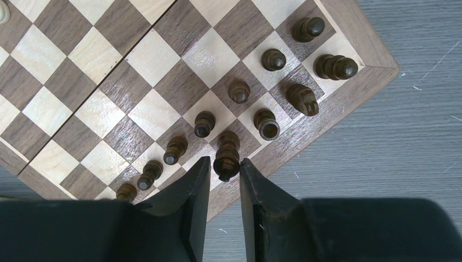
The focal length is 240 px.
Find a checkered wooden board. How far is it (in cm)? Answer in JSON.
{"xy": [199, 50], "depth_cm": 16.6}
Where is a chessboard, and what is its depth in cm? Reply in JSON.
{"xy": [117, 66], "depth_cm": 17.1}
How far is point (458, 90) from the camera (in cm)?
19.5
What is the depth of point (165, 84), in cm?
17.4
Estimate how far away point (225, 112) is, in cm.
18.0
